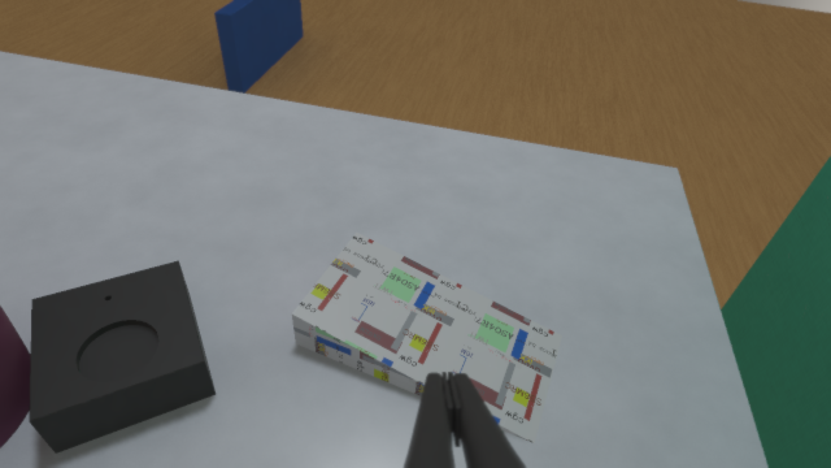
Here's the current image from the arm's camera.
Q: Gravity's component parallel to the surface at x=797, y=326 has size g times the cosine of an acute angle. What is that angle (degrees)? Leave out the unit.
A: 0
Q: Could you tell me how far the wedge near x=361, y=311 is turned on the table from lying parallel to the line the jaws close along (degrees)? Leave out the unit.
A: 23
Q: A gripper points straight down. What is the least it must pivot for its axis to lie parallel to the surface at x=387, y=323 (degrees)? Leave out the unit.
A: 79
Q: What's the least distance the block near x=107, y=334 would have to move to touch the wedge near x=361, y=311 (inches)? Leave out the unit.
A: 2.1
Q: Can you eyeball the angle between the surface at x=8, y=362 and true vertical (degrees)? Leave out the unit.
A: 2
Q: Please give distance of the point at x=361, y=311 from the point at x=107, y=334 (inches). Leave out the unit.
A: 5.8
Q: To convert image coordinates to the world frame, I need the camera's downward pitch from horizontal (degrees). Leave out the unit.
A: 41
